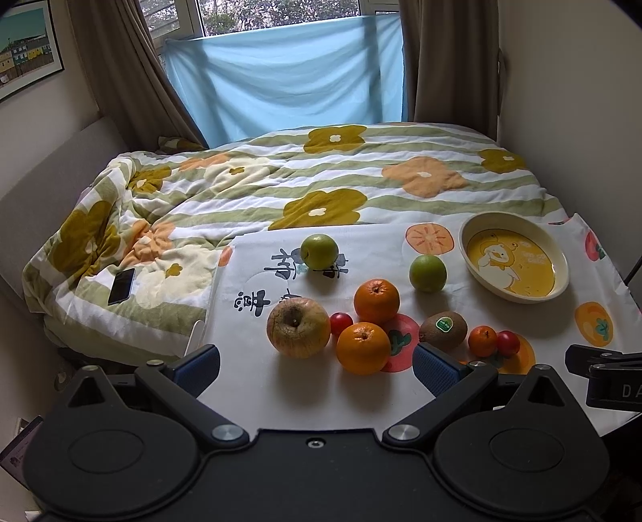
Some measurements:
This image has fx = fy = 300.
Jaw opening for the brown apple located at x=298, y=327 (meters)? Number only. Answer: 0.072
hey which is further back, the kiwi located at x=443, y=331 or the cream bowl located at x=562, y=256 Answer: cream bowl
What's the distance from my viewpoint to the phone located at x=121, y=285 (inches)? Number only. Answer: 30.4
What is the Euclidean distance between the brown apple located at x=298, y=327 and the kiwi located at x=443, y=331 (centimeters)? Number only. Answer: 16.5
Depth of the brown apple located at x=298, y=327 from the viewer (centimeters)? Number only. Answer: 32.7
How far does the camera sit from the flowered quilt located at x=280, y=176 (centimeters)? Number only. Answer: 107.6
